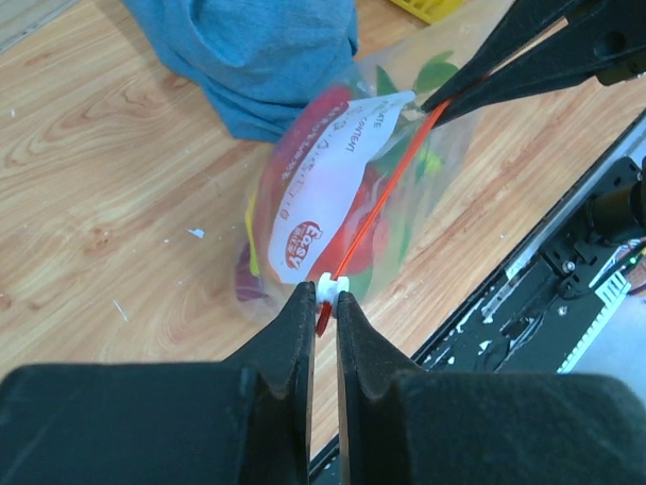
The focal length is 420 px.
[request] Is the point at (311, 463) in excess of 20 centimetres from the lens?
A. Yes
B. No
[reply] A
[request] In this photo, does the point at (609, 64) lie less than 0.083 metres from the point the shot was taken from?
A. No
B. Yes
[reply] A
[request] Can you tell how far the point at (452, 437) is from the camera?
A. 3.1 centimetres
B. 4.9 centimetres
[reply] A
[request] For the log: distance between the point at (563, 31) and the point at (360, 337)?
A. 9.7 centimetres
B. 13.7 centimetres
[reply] B
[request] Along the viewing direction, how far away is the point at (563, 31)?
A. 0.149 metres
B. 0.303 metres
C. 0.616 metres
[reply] A
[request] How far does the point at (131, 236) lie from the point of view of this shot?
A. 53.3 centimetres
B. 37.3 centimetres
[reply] B
